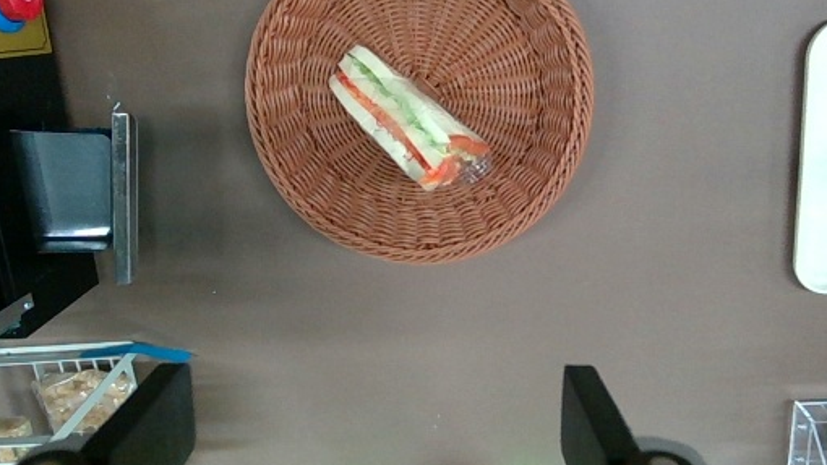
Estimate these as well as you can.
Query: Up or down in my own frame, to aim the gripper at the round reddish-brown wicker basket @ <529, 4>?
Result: In the gripper's own frame, pointing straight at the round reddish-brown wicker basket @ <529, 4> requires the gripper to move up.
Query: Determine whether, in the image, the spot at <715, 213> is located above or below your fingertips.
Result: In the image, the spot at <715, 213> is above the fingertips.
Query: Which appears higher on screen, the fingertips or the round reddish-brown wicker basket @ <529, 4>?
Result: The round reddish-brown wicker basket @ <529, 4> is higher in the image.
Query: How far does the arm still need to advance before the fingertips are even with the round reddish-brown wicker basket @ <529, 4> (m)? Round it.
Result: 0.38 m along the approach axis.
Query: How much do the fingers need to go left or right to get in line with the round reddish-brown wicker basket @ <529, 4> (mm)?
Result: Roughly 97 mm to the right for the round reddish-brown wicker basket @ <529, 4>.
